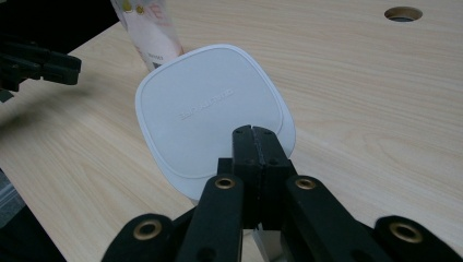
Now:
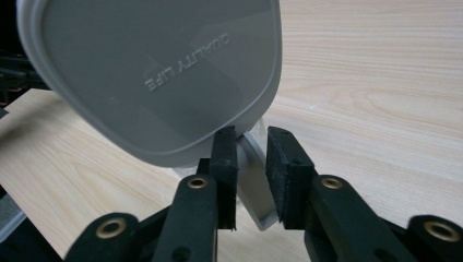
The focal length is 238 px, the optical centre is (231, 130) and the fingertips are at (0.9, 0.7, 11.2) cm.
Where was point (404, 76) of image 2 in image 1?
[415, 126]
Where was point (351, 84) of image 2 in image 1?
[364, 126]
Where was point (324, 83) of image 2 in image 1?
[338, 120]
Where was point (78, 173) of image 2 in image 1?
[87, 175]
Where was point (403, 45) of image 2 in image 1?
[417, 92]
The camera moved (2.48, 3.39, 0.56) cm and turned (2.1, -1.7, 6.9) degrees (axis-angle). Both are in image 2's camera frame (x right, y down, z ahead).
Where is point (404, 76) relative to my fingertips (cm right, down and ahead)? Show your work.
In image 1: (415, 126)
Lens distortion: small
With the camera's turn undone = (415, 126) rotated by (-2.1, 1.7, -6.9) degrees = (425, 112)
Disparity in y = 112 - 76 = 36 px
Pixels from centre = 112 - 130 = -18 px
Depth = (focal length · move down - pixels from centre · move ahead) / disparity = (238 · 3.39 - (-18) · 0.56) / 36 = (806.82 - (-10.08)) / 36 = 816.9 / 36 = 22.7 cm
Right of the camera ≈ 16.7 cm
Down from the camera ≈ -5.2 cm
From the fingertips = (right, down, depth) - fingertips = (16.7, -5.2, 22.7) - (0.9, 0.7, 11.2) = (15.8, -5.9, 11.5) cm
Between the fingers? no
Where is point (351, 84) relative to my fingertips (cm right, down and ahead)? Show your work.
In image 1: (364, 126)
Lens distortion: small
With the camera's turn undone = (364, 126) rotated by (-2.1, 1.7, -6.9) degrees = (372, 118)
Disparity in y = 118 - 84 = 34 px
Pixels from centre = 118 - 130 = -12 px
Depth = (focal length · move down - pixels from centre · move ahead) / disparity = (238 · 3.39 - (-12) · 0.56) / 34 = (806.82 - (-6.72)) / 34 = 813.54 / 34 = 23.9 cm
Right of the camera = (x - centre x) · depth / focal length = (351 - 231) · 23.9 / 238 = 12.1 cm
Down from the camera = (y - centre y) · depth / focal length = (84 - 130) · 23.9 / 238 = -4.6 cm
From the fingertips = (right, down, depth) - fingertips = (12.1, -4.6, 23.9) - (0.9, 0.7, 11.2) = (11.2, -5.3, 12.7) cm
Between the fingers? no
